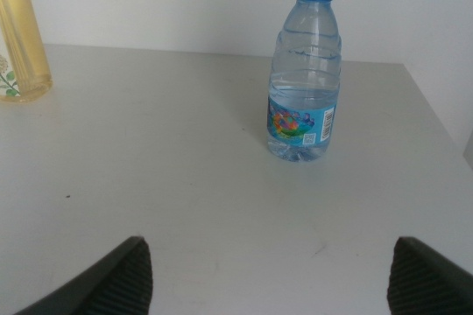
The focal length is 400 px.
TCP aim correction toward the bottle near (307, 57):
4 cm to the right, 3 cm up
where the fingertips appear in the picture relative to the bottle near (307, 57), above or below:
below
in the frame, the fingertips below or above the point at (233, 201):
below
